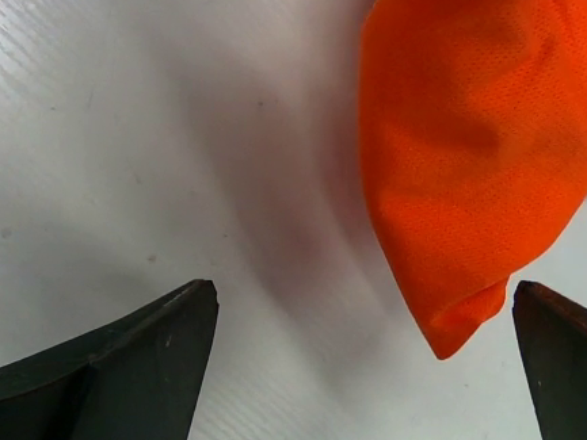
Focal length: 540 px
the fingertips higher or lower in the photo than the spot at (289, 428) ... higher
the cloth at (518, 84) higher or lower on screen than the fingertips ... higher
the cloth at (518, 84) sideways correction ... 4 cm to the right
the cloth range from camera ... 13 cm
